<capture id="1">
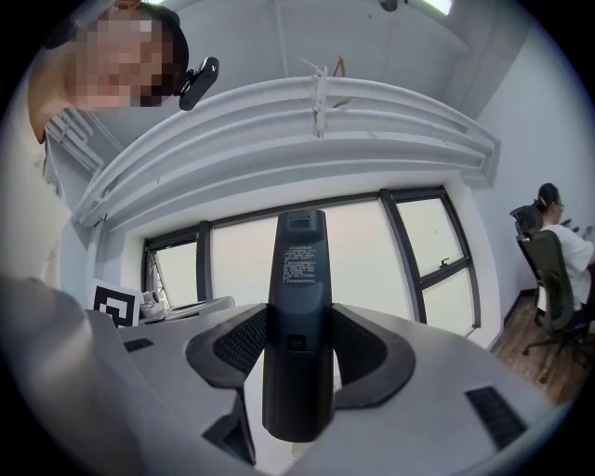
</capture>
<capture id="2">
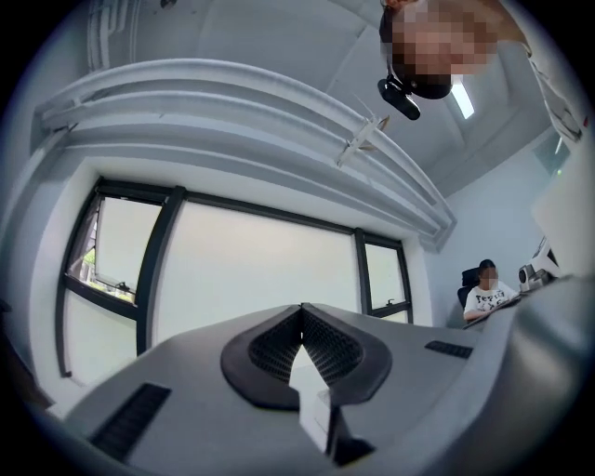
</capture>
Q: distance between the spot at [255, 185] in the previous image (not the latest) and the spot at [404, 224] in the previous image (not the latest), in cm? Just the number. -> 128.9
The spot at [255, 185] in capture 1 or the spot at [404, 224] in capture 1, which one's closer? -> spot at [255, 185] in capture 1
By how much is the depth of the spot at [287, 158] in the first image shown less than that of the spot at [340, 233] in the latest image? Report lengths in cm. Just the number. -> 47.1
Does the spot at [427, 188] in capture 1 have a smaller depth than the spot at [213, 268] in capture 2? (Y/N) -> N
